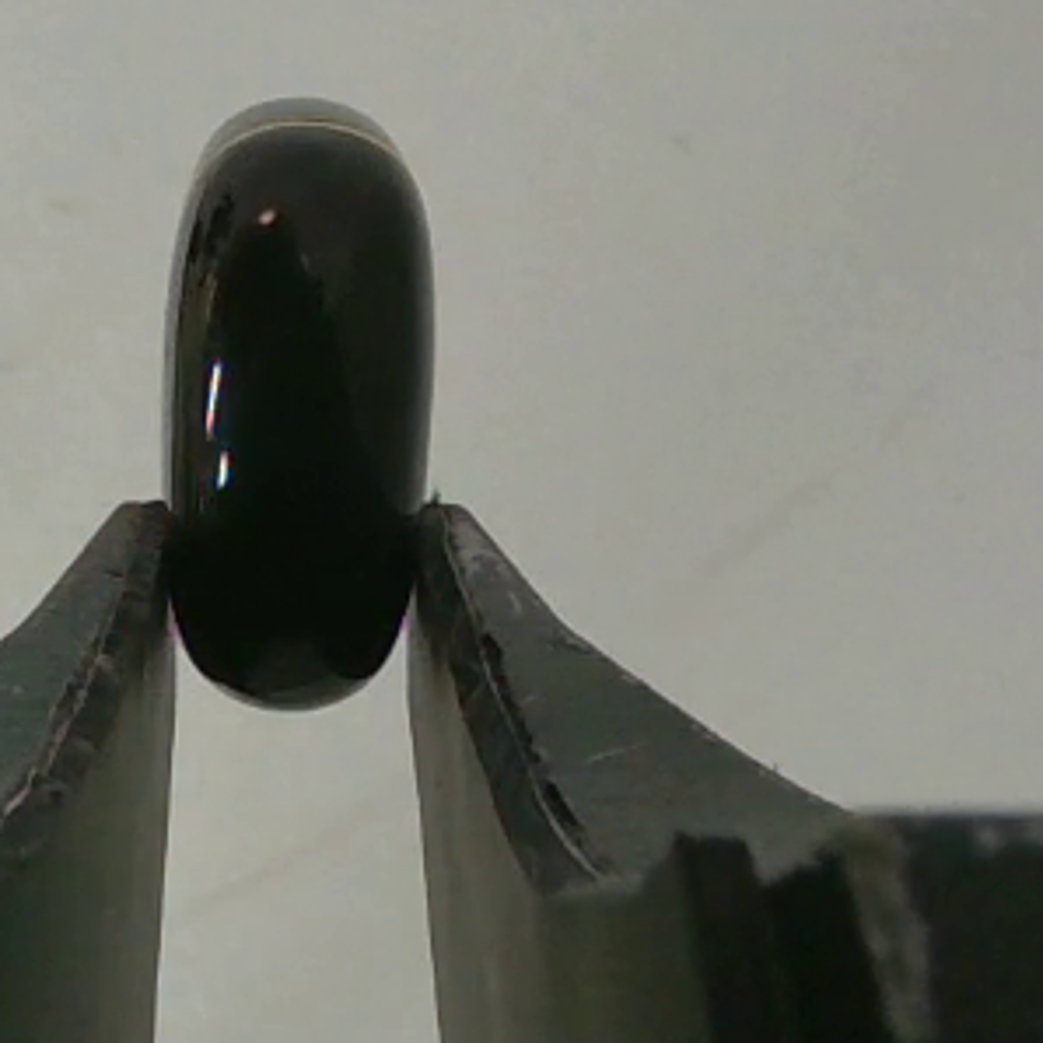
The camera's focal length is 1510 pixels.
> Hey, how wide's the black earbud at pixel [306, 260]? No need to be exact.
It measures about 2 cm.
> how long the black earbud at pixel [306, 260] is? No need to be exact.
Roughly 5 cm at its longest.
